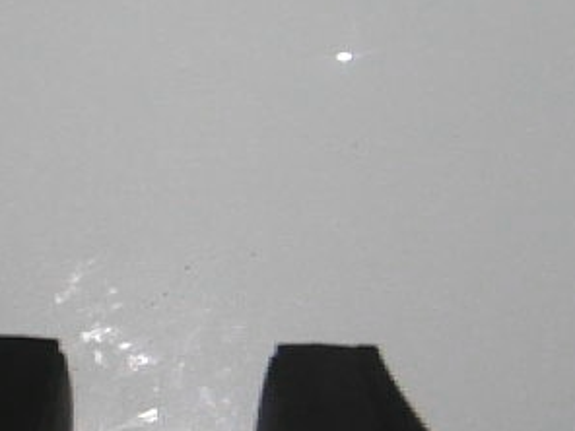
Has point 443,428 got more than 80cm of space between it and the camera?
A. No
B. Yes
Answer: A. No
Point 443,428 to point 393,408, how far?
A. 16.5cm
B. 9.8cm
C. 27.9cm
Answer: C. 27.9cm
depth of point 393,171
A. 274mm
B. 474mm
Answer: B. 474mm
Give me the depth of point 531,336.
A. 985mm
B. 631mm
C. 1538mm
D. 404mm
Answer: D. 404mm
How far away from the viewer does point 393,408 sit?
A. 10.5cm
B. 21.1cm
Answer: A. 10.5cm
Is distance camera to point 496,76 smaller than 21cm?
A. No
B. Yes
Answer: A. No
